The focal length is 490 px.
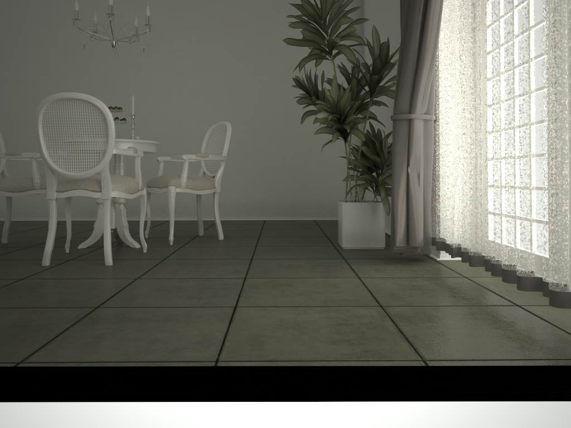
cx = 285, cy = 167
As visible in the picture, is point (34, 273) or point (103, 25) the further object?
point (103, 25)

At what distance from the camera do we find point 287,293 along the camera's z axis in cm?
231

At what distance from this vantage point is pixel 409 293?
2307 mm

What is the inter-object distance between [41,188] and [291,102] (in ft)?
11.0

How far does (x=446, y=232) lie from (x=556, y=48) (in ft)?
4.79

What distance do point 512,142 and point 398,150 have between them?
3.48 feet

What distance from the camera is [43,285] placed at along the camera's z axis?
8.23ft

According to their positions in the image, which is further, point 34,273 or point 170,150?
point 170,150

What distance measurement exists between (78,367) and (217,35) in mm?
5181

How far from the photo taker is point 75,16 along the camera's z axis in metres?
3.79

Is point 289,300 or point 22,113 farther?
point 22,113

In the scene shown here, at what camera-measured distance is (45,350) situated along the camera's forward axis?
156 cm

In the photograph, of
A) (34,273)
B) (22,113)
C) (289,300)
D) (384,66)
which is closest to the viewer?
(289,300)

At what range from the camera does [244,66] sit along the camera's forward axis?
6.28m

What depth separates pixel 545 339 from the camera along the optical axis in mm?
1665

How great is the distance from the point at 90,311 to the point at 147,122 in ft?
14.8

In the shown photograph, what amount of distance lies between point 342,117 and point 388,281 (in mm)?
1378

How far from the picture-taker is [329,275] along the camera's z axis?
108 inches

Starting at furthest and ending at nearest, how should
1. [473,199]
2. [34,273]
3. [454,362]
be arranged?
[34,273] → [473,199] → [454,362]

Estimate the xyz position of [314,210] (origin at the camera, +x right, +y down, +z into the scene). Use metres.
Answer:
(0.37, 0.55, 6.26)

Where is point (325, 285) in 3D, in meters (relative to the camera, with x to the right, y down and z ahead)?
(0.21, 0.60, 2.50)

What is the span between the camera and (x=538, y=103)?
1927 mm

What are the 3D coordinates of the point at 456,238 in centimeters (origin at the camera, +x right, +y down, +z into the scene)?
(95, 40, 273)
